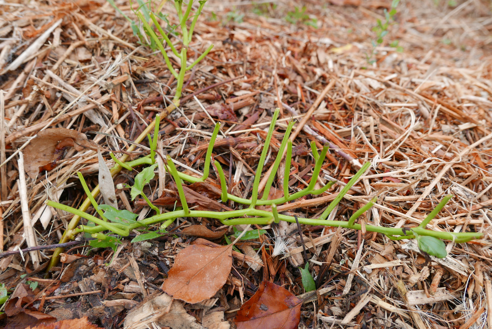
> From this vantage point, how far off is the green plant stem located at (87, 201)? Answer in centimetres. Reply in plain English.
From where the picture was taken, the green plant stem located at (87, 201) is about 29.3 centimetres away.
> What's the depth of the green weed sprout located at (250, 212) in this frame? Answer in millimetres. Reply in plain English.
Measured from the camera, the green weed sprout located at (250, 212) is 268 millimetres away.
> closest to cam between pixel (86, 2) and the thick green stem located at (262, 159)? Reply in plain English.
Between pixel (86, 2) and the thick green stem located at (262, 159), the one more in the foreground is the thick green stem located at (262, 159).
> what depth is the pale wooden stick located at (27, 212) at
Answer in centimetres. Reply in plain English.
The pale wooden stick located at (27, 212) is at a depth of 28.9 centimetres.
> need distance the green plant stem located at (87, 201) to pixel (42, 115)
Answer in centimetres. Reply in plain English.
The direct distance between the green plant stem located at (87, 201) and pixel (42, 115) works out to 11.9 centimetres.
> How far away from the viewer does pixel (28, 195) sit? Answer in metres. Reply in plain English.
From where the picture was taken, pixel (28, 195) is about 0.301 metres away.
